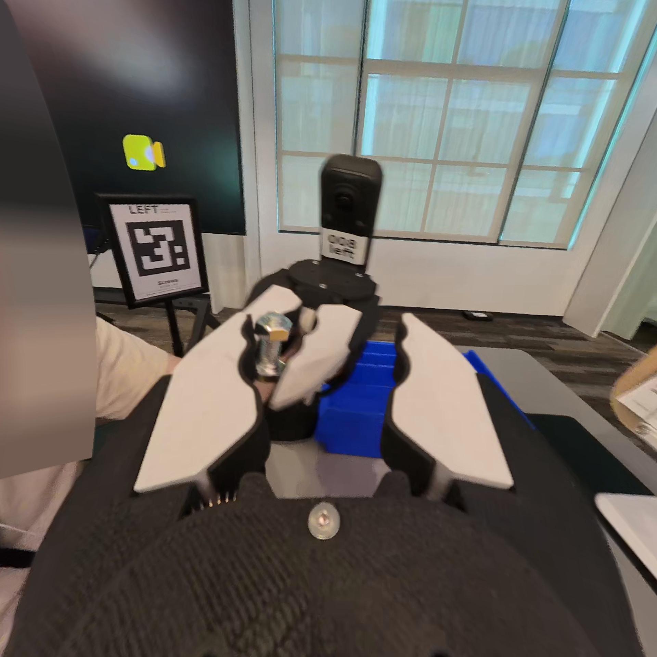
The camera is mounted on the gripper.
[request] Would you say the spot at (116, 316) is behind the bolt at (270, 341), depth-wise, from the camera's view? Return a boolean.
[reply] True
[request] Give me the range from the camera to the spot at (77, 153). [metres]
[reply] 1.3m
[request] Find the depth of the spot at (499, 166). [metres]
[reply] 2.6m
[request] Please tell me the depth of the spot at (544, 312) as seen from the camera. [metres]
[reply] 3.1m
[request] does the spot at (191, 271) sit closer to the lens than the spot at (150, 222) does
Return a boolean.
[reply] False
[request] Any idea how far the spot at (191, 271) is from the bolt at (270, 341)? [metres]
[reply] 0.9m
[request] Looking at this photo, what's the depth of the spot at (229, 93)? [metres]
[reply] 1.1m
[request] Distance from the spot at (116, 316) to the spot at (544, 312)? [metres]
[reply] 4.4m
